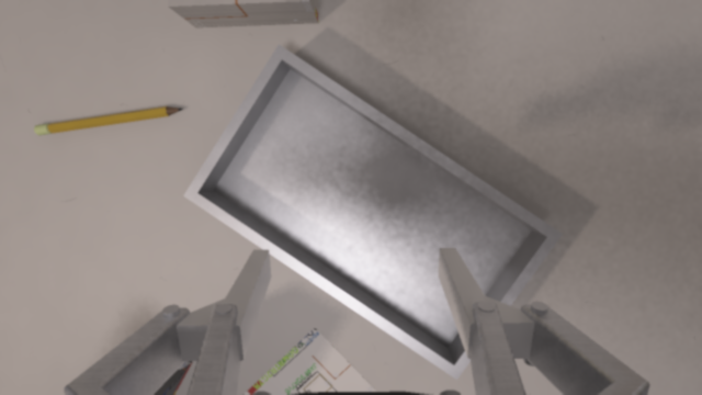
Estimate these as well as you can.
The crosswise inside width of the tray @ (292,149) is 99 mm.
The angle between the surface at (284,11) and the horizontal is 90 degrees.
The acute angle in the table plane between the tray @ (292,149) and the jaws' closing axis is 34 degrees.
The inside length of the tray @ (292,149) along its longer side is 195 mm.
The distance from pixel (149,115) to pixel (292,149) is 102 mm.
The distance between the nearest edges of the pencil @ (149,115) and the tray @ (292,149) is 42 mm.
